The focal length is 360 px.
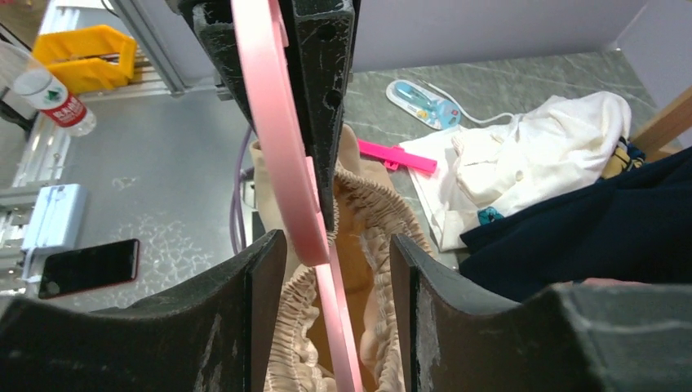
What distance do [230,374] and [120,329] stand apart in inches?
1.65

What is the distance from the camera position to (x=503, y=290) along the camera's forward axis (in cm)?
51.3

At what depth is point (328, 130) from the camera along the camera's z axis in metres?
0.167

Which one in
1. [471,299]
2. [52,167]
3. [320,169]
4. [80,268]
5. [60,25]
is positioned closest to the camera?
[471,299]

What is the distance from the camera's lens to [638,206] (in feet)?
0.908

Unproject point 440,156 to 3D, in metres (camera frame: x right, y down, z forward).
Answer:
(0.166, -0.072, 0.671)

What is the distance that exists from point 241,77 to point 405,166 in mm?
540

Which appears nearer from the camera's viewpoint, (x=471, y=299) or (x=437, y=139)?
(x=471, y=299)

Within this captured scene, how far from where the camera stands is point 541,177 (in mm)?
525

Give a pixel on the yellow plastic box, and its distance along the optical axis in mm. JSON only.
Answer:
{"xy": [82, 47], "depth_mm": 767}

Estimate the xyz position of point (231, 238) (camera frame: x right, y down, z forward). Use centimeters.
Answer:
(-20.7, 7.6, 60.4)

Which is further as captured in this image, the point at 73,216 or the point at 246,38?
the point at 73,216

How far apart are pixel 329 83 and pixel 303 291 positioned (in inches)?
4.85

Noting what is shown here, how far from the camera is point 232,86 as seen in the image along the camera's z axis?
14.4 centimetres

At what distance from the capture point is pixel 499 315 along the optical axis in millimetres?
44

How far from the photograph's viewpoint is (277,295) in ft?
0.421

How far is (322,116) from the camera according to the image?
0.162 metres

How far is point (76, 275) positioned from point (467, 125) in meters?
0.750

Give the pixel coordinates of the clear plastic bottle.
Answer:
(51, 94)
